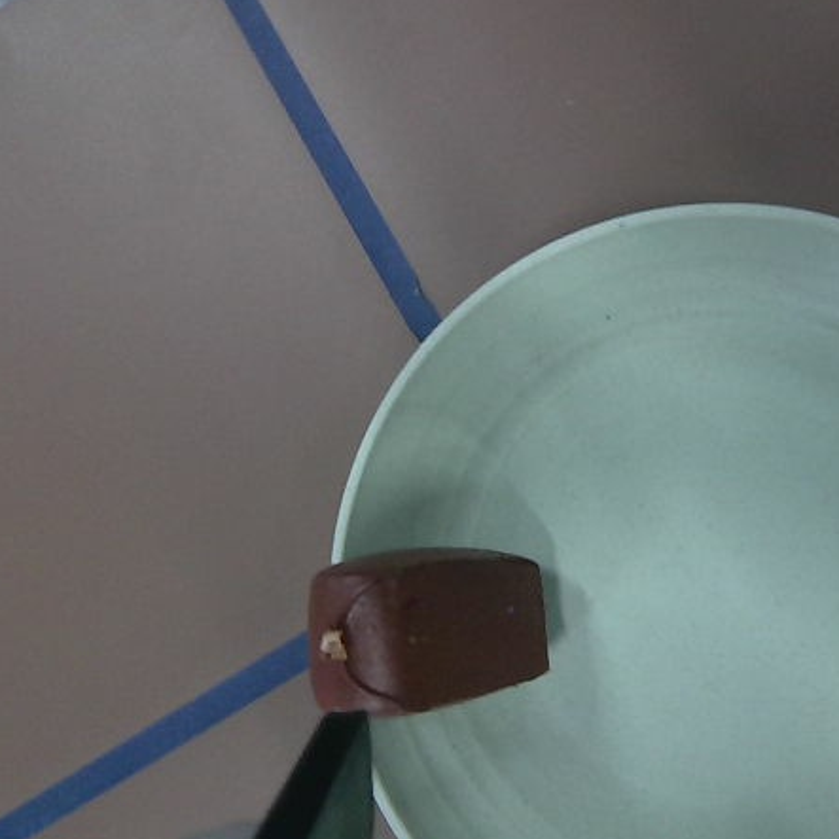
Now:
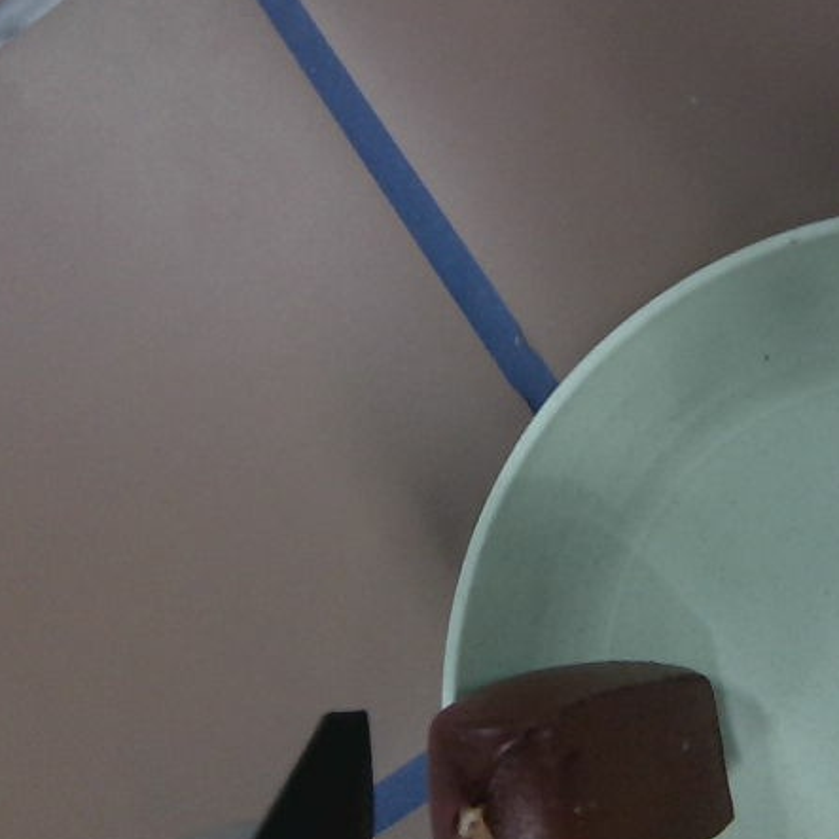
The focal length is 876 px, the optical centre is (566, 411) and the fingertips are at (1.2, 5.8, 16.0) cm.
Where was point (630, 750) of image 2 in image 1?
[461, 605]
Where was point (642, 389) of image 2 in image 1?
[506, 336]
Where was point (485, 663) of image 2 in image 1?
[368, 544]
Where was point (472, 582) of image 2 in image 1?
[359, 482]
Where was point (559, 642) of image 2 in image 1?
[431, 535]
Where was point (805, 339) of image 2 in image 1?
[638, 304]
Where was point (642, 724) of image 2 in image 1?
[474, 588]
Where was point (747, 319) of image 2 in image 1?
[591, 285]
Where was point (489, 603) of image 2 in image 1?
[373, 500]
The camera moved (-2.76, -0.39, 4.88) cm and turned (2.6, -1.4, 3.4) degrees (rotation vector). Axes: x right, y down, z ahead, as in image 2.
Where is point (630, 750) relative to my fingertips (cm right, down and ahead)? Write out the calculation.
In image 1: (461, 605)
Lens distortion: small
With the camera's turn undone = (461, 605) rotated by (-2.6, 1.4, -3.4) degrees = (495, 652)
Parallax in x = 495 - 630 = -135 px
Pixels from centre = 495 - 566 = -71 px
Depth = (focal length * move right - pixels from centre * move ahead) / parallax = (876 * (-2.76) - (-71) * 4.88) / (-135) = (-2417.76 - (-346.48)) / (-135) = -2071.28 / (-135) = 15.3 cm
Right of the camera = (x - centre x) * depth / focal length = (630 - 566) * 15.3 / 876 = 1.1 cm
Down from the camera = (y - centre y) * depth / focal length = (750 - 411) * 15.3 / 876 = 5.9 cm
From the fingertips = (right, down, depth) - fingertips = (1.1, 5.9, 15.3) - (1.2, 5.8, 16.0) = (-0.1, 0.1, -0.7) cm
Would closing now pinch that exact spot? yes
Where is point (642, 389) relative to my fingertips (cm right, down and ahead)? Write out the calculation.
In image 1: (506, 336)
Lens distortion: small
With the camera's turn undone = (506, 336) rotated by (-2.6, 1.4, -3.4) degrees = (524, 379)
Parallax in x = 524 - 642 = -118 px
Pixels from centre = 524 - 566 = -42 px
Depth = (focal length * move right - pixels from centre * move ahead) / parallax = (876 * (-2.76) - (-42) * 4.88) / (-118) = (-2417.76 - (-204.96)) / (-118) = -2212.8 / (-118) = 18.8 cm
Right of the camera = (x - centre x) * depth / focal length = (642 - 566) * 18.8 / 876 = 1.6 cm
Down from the camera = (y - centre y) * depth / focal length = (389 - 411) * 18.8 / 876 = -0.5 cm
From the fingertips = (right, down, depth) - fingertips = (1.6, -0.5, 18.8) - (1.2, 5.8, 16.0) = (0.4, -6.3, 2.8) cm
Would closing now pinch that exact spot? no
